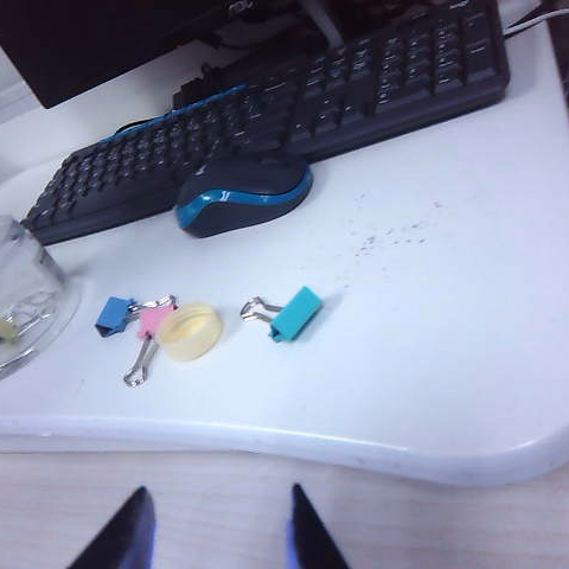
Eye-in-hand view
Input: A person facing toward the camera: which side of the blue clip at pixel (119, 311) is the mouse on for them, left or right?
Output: left
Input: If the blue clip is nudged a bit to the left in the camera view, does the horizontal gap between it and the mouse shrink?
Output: no
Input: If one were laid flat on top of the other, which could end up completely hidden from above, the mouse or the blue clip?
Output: the blue clip
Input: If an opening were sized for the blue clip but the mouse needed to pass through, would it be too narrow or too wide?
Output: too narrow
